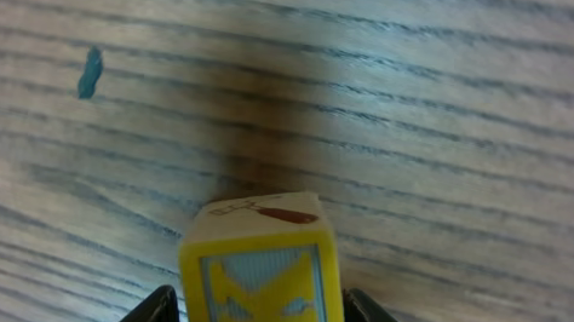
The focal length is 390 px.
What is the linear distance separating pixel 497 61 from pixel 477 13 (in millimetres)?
12

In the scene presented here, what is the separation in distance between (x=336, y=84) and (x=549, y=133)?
0.179 ft

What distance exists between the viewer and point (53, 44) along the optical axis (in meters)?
0.095

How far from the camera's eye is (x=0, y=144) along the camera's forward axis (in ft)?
0.323

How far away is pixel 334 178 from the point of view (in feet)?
0.336

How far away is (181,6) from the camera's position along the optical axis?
9.5 centimetres

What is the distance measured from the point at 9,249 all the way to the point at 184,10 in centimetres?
8.1

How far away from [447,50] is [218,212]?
0.223 ft

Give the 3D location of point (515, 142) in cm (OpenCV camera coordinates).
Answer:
(5.7, -0.5, 10.3)

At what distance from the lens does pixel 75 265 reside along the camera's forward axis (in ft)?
0.340

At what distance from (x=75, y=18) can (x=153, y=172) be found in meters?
0.043

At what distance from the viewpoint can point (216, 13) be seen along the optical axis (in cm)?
9.6

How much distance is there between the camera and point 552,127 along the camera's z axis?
10.2 centimetres

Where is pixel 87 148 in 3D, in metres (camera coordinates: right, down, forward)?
(-0.052, -0.003, 0.099)

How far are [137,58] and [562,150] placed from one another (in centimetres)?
10.9

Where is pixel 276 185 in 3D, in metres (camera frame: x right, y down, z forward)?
(-0.003, 0.006, 0.102)

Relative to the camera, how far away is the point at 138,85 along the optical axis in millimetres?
98

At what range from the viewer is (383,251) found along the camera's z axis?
0.346 ft
